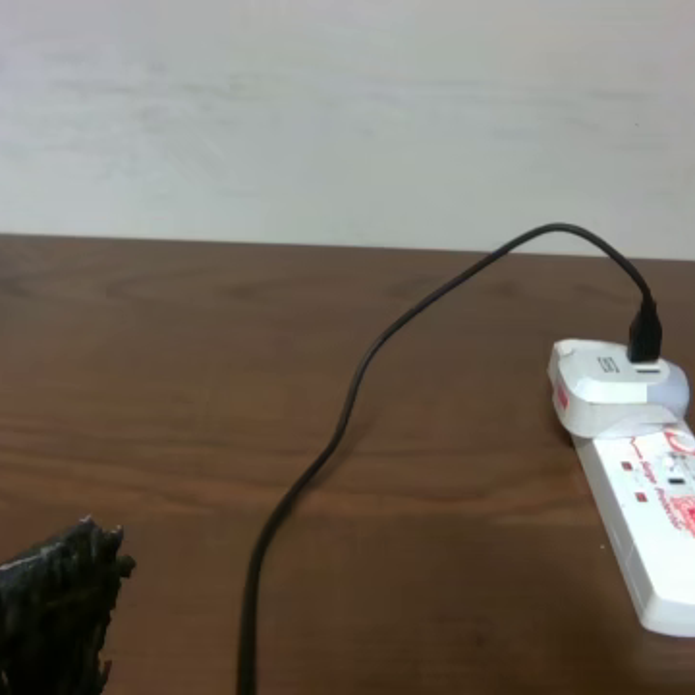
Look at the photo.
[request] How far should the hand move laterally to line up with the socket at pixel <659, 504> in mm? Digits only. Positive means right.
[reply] +120
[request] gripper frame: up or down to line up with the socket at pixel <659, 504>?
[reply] down
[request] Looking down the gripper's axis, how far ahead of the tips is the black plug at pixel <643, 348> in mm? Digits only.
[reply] 241
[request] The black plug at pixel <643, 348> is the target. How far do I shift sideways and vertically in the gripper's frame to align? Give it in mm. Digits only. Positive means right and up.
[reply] +127, -73
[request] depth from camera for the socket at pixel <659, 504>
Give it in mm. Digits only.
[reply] 302
